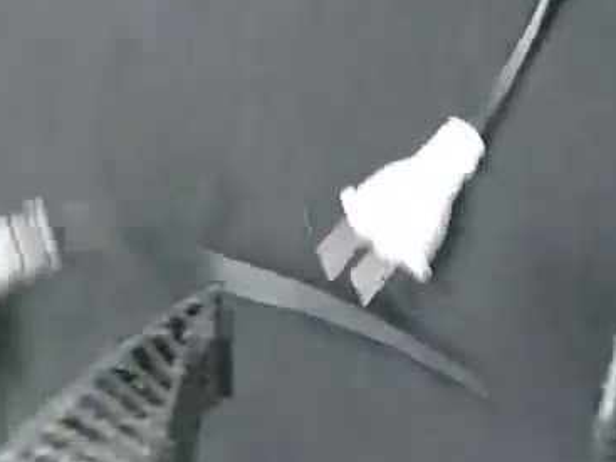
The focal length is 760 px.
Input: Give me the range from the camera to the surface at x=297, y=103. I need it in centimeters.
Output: From the lens, the surface at x=297, y=103 is about 22.5 cm away.
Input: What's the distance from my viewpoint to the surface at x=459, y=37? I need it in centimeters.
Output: Seen from the camera, the surface at x=459, y=37 lies at a depth of 21.5 cm.
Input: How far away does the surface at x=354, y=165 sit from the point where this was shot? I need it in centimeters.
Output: From where the picture was taken, the surface at x=354, y=165 is about 21.6 cm away.
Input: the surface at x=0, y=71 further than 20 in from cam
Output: No
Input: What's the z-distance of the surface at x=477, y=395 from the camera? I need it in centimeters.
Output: From the lens, the surface at x=477, y=395 is about 19.3 cm away.
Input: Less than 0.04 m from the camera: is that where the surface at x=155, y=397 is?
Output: No
